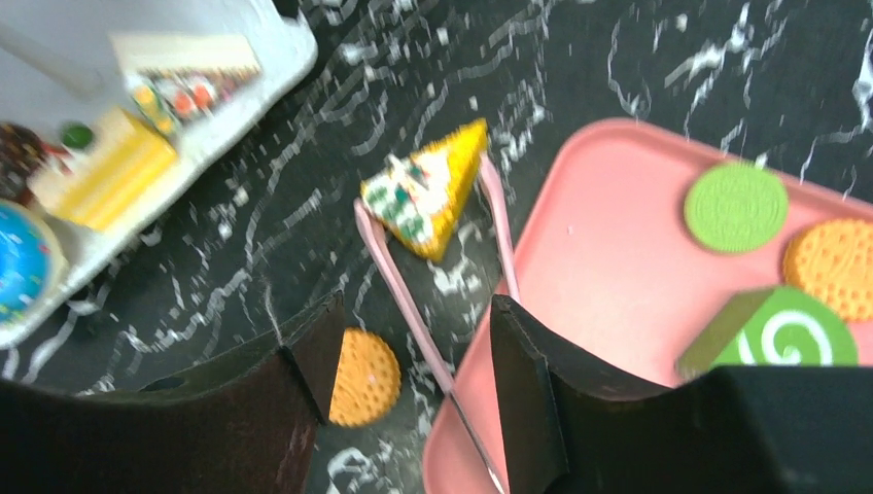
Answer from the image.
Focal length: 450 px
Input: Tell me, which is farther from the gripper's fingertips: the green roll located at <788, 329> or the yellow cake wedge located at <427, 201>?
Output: green roll
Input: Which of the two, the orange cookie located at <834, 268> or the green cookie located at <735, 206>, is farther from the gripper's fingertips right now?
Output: orange cookie
